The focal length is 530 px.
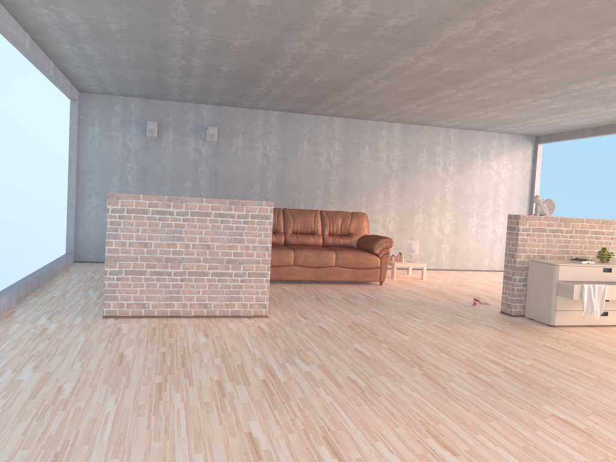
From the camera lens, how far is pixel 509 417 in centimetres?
281

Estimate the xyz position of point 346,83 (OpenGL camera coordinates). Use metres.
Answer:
(0.45, 1.72, -6.23)

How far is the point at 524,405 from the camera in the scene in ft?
9.84

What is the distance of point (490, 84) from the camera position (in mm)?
5873

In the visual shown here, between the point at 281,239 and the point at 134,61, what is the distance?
2.97m

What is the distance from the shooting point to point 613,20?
3.78m

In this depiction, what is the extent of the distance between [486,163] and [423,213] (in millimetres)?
1483

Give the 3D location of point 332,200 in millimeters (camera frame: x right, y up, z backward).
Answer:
(410, 509, -8757)

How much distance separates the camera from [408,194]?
29.8 ft

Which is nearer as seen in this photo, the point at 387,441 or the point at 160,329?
the point at 387,441

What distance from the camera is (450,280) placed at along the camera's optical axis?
807 cm

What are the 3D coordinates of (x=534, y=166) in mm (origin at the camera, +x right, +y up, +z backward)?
(4093, 1169, -9641)

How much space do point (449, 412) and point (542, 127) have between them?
278 inches

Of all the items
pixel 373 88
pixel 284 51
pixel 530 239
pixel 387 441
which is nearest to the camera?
pixel 387 441

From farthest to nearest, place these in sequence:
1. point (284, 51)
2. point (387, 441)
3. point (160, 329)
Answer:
point (284, 51) > point (160, 329) > point (387, 441)

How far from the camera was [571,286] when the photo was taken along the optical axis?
4916 millimetres

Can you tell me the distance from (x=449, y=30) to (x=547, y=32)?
0.73m

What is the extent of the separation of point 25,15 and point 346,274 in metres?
4.54

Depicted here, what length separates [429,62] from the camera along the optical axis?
5113 millimetres

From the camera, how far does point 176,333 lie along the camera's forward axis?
13.6 feet

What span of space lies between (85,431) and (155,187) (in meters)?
6.01

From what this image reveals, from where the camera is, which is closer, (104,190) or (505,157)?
(104,190)

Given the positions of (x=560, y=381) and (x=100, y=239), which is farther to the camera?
(x=100, y=239)
